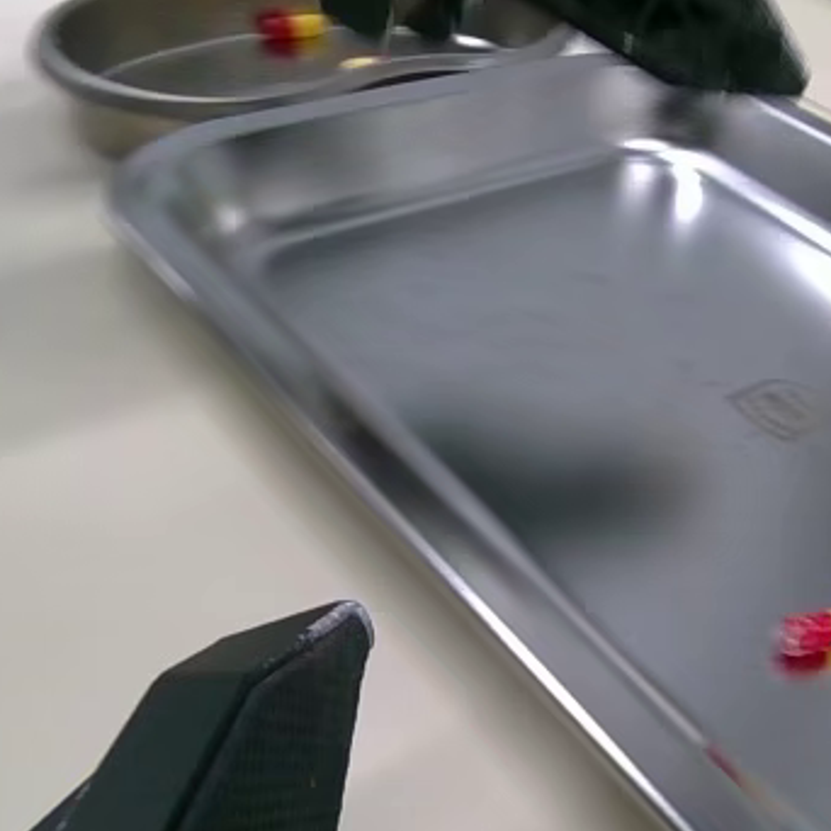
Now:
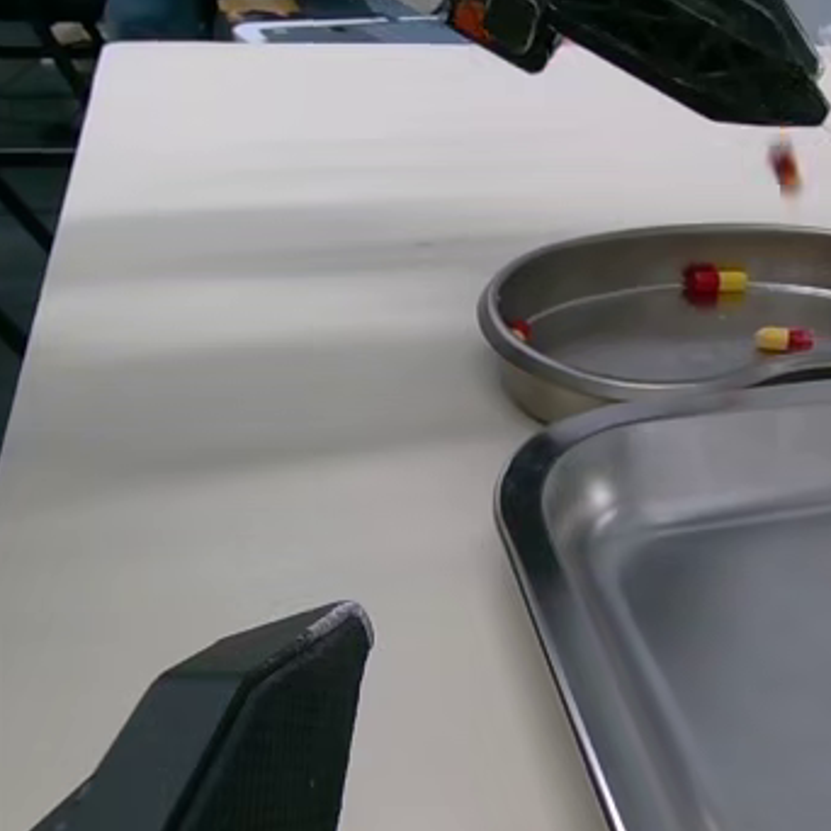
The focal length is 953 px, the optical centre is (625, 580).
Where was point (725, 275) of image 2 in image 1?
[299, 19]
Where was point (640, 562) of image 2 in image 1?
[278, 263]
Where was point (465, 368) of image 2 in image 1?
[38, 129]
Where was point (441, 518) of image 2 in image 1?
[58, 260]
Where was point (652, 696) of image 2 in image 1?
[316, 358]
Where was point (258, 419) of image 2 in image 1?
out of view
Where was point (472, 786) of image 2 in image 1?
[164, 454]
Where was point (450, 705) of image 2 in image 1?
[122, 401]
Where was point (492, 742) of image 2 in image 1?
[173, 419]
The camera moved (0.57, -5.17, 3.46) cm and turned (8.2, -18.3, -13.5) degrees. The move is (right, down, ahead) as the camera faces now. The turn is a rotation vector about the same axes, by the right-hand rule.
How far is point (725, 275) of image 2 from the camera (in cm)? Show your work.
Same point in image 1: (299, 19)
Lens distortion: too large to triangulate
Depth ≈ 36.2 cm
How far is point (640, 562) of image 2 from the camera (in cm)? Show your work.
Same point in image 1: (278, 263)
Lens distortion: small
With the camera's turn undone = (278, 263) rotated by (-8.2, 18.3, 13.5) degrees = (661, 389)
Disparity in y = 389 - 562 = -173 px
Pixels from centre = 389 - 580 = -191 px
Depth = (focal length × move down - pixels from centre × move ahead) / disparity = (953 × (-5.17) - (-191) × 3.46) / (-173) = (-4927.01 - (-660.86)) / (-173) = -4266.15 / (-173) = 24.7 cm
